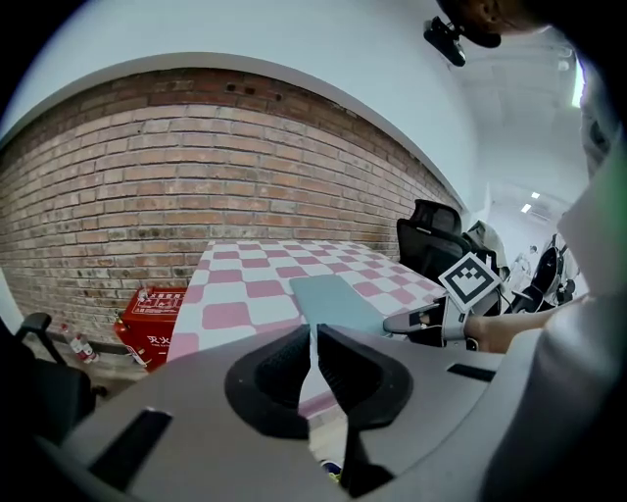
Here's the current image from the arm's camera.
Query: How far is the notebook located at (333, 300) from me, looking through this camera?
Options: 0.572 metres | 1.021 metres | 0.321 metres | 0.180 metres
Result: 0.321 metres
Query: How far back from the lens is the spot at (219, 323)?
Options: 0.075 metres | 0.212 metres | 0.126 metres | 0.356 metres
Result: 0.212 metres
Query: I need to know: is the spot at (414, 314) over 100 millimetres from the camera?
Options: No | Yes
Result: Yes
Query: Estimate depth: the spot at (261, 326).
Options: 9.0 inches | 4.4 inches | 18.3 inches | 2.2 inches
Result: 9.0 inches
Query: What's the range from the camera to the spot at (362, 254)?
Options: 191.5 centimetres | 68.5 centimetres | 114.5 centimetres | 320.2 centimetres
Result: 68.5 centimetres
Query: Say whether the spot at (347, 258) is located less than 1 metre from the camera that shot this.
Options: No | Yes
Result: Yes
